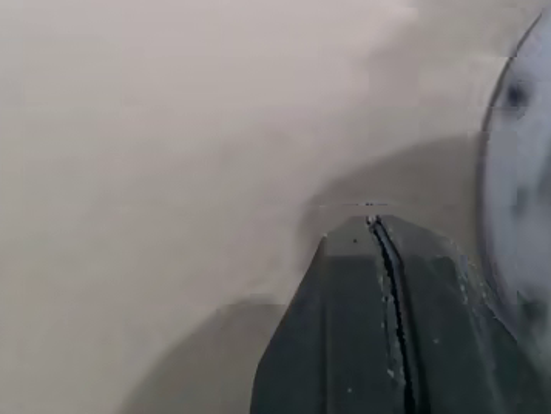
**Question:** Work out whether pixel (135, 320) or pixel (389, 47) is the more distant one.
**Answer:** pixel (389, 47)

**Question:** Work out whether pixel (87, 362) or pixel (519, 221) is the more distant one.
**Answer:** pixel (87, 362)

**Question:** From this vantage point, how far off is pixel (182, 373), in cm? Just the number.
**Answer:** 11.1

